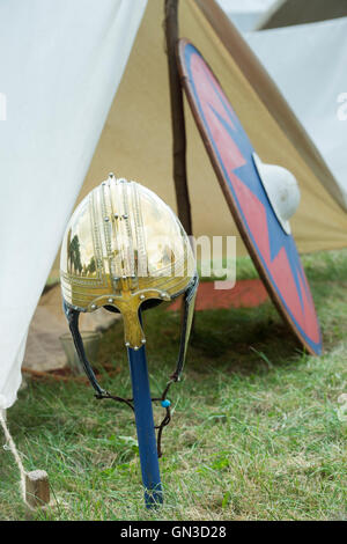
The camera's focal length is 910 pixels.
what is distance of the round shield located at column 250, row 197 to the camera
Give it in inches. 85.2 in
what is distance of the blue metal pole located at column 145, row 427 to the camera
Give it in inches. 60.2 in
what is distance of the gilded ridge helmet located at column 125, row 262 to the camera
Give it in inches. 57.1 in
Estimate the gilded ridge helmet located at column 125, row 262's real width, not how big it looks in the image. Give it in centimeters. 21.3 cm
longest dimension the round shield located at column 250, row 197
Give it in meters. 0.829 m
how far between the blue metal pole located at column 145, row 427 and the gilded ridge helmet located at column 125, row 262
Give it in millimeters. 288 mm
